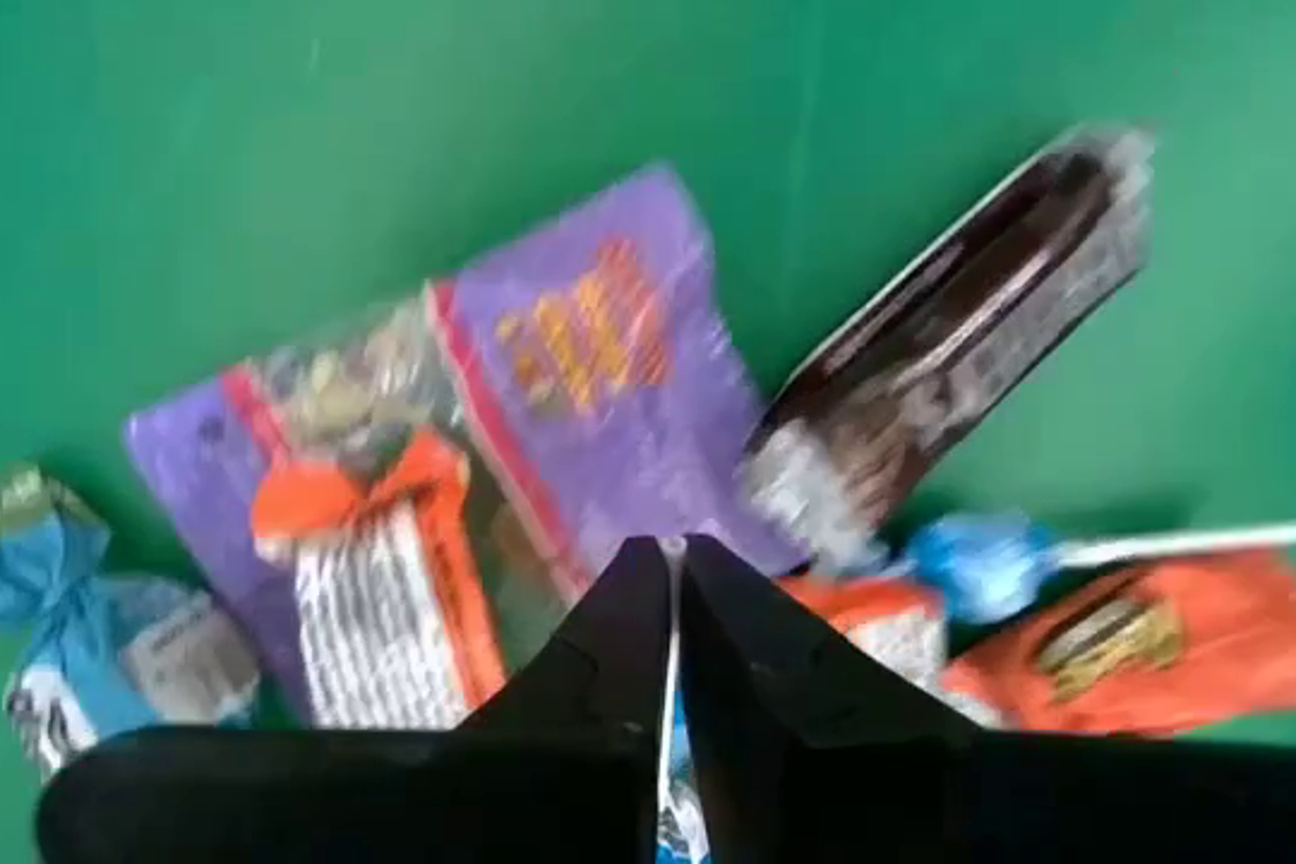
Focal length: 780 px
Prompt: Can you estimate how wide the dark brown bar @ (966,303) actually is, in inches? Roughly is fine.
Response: ~1 inch

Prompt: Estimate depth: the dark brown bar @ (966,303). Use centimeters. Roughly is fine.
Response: ~13 centimeters

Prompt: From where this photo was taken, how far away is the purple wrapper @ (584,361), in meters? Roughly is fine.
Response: ~0.12 meters

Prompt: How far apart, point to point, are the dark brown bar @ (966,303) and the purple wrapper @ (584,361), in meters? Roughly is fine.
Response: ~0.07 meters

